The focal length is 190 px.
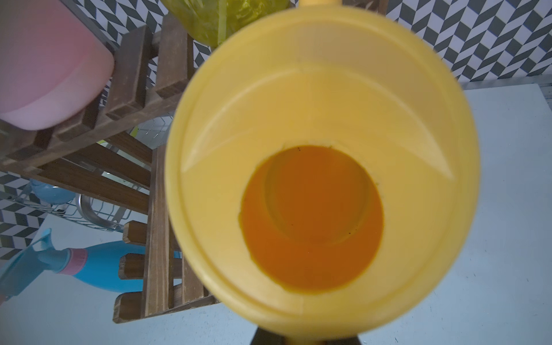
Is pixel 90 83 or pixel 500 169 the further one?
pixel 500 169

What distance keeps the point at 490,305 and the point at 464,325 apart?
0.046 m

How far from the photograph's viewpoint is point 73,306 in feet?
1.240

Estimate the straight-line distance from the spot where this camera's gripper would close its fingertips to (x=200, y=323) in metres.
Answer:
0.319

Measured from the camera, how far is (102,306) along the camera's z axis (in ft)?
1.199

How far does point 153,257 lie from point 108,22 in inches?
17.80

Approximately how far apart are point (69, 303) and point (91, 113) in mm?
466

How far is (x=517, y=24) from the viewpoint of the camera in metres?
0.302

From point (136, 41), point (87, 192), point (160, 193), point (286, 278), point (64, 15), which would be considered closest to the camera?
point (286, 278)

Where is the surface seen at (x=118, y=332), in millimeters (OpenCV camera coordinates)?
(-301, 253, 340)

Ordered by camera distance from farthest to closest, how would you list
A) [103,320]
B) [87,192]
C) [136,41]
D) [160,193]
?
[103,320] > [160,193] > [87,192] > [136,41]

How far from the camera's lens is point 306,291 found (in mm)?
61

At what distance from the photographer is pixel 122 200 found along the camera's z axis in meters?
0.223

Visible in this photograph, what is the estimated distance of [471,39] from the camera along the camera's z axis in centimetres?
33.0

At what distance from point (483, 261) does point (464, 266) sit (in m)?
0.028

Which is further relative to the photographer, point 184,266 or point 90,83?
point 184,266

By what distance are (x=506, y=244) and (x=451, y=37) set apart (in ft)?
1.064

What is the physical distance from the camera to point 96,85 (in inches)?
5.30

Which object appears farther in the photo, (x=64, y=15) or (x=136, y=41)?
(x=136, y=41)

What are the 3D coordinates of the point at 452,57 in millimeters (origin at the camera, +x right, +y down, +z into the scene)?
(308, -212, 360)

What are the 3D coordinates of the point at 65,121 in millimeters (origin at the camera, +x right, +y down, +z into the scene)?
(-157, -38, 136)

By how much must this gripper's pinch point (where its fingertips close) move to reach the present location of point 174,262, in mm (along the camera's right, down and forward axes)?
(-129, 35, 117)

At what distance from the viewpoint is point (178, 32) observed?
0.487 feet

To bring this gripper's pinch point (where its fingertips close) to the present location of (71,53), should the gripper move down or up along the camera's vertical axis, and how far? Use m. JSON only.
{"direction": "up", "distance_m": 0.125}

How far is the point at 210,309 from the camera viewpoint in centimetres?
32.4

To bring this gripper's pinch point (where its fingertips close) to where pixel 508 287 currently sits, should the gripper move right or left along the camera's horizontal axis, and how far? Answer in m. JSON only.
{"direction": "right", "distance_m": 0.299}

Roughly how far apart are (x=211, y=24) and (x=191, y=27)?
0.017 m
